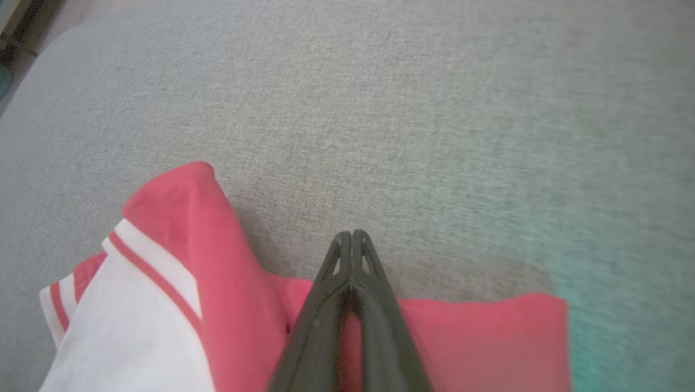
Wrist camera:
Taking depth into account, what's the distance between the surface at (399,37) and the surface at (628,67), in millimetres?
101 millimetres.
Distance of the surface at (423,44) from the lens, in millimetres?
144 millimetres.
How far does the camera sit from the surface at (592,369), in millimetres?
80 millimetres.
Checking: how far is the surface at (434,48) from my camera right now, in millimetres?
140 millimetres.
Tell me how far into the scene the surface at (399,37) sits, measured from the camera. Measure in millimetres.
151 millimetres.
